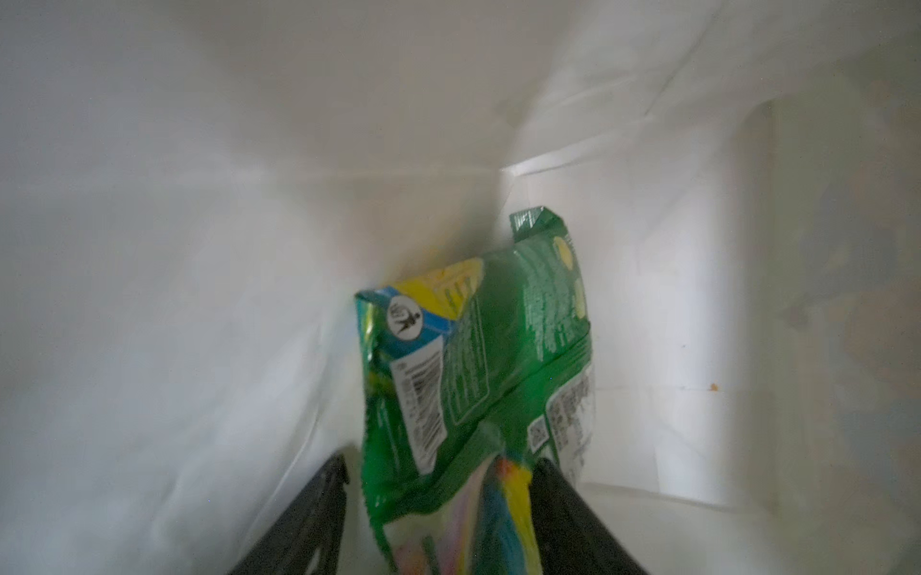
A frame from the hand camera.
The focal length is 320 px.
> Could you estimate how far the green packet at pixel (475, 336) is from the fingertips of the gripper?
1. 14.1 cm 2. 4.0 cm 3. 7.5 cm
2
